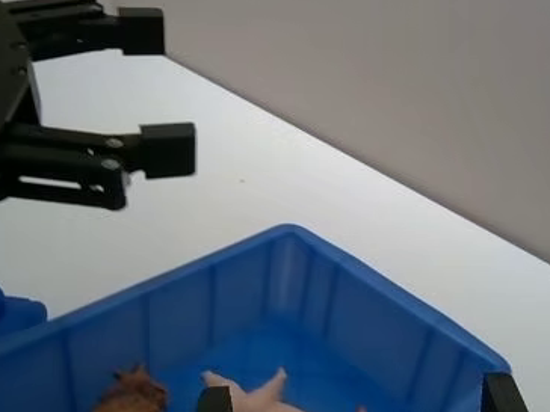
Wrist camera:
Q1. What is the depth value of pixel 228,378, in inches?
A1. about 14.1 in

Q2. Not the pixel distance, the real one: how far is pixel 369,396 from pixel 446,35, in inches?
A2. about 13.8 in

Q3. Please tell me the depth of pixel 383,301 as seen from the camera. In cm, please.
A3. about 34.2 cm

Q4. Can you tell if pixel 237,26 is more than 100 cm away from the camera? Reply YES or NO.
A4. NO

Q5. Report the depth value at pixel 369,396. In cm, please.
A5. about 35.8 cm

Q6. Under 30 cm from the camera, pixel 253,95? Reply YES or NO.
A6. NO

